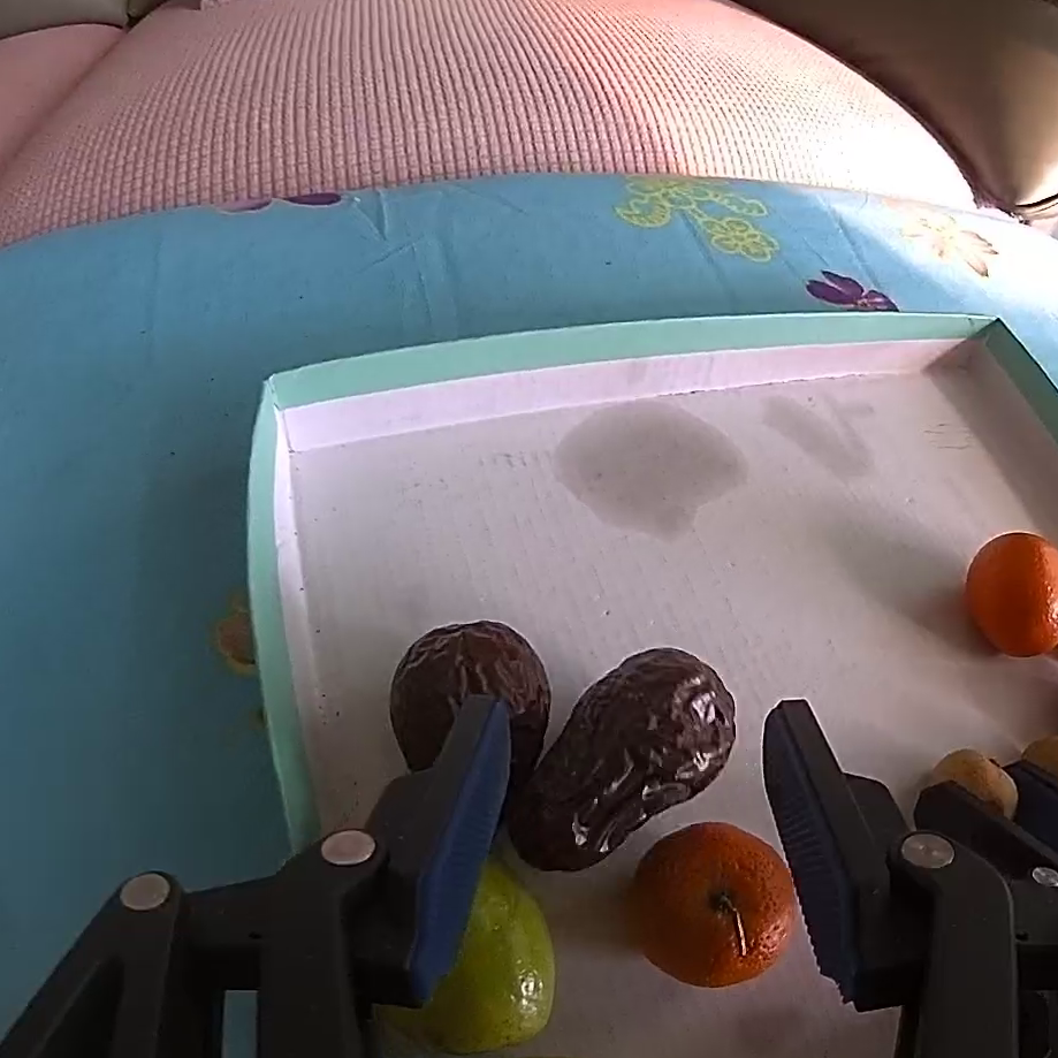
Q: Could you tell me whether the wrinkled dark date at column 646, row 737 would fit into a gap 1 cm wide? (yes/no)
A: no
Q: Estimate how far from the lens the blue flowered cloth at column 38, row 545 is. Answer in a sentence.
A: That's 15.6 cm.
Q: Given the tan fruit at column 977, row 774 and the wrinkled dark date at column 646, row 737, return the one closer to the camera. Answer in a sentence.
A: The wrinkled dark date is closer.
